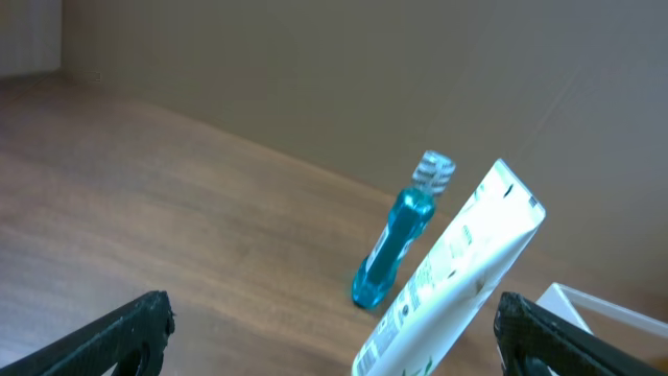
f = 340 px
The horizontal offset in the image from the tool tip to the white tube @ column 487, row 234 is 3 inches to the right.
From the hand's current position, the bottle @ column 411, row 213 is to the right.
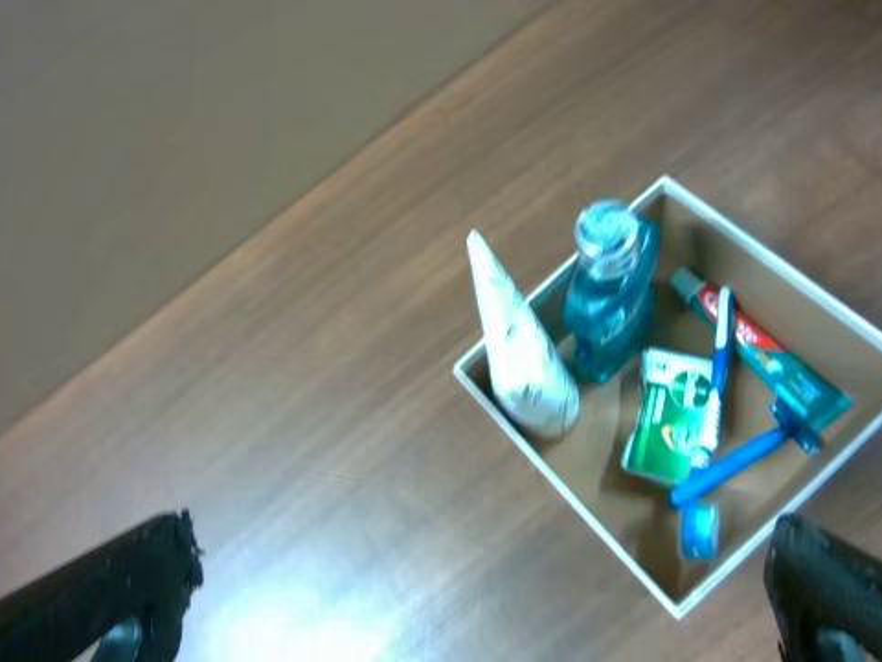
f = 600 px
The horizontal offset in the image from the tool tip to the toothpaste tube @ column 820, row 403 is 9 inches to the right.
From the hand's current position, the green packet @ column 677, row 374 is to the right.
